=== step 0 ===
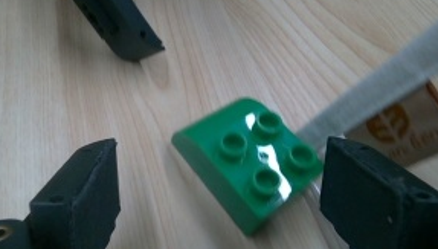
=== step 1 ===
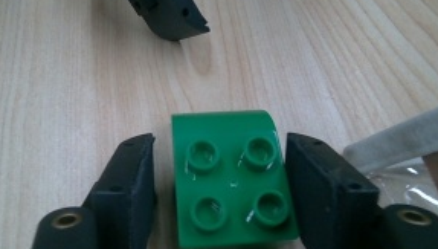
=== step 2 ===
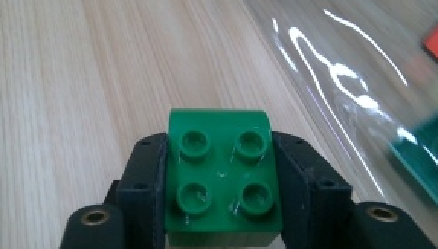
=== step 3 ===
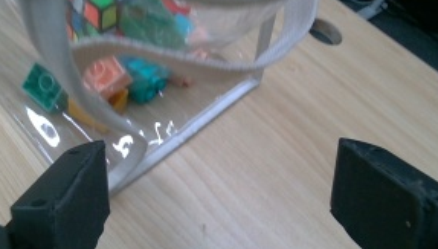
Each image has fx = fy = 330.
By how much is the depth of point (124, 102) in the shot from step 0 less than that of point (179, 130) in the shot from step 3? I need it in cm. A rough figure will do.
12 centimeters

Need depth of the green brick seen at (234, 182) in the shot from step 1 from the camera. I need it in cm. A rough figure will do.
~8 centimeters

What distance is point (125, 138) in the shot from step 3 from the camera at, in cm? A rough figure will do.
~25 centimeters

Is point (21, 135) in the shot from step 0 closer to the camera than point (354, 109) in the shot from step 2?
yes

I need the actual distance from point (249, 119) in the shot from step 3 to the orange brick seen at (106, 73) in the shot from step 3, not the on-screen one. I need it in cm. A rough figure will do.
~13 centimeters

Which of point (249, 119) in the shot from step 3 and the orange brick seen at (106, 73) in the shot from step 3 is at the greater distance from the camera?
point (249, 119) in the shot from step 3

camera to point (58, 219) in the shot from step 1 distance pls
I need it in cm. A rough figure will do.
~6 centimeters

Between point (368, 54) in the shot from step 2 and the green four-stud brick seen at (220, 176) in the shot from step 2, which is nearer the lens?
the green four-stud brick seen at (220, 176) in the shot from step 2

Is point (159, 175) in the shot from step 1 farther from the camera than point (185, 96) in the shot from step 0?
no

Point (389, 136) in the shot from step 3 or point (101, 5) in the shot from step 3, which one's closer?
point (101, 5) in the shot from step 3

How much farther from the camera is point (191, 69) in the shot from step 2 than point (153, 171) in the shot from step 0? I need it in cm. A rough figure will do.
4 centimeters

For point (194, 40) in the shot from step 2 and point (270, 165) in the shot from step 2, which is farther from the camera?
point (194, 40) in the shot from step 2

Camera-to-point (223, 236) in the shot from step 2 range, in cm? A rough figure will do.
~8 centimeters

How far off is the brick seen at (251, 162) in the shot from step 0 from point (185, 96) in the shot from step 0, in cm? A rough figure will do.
~5 centimeters

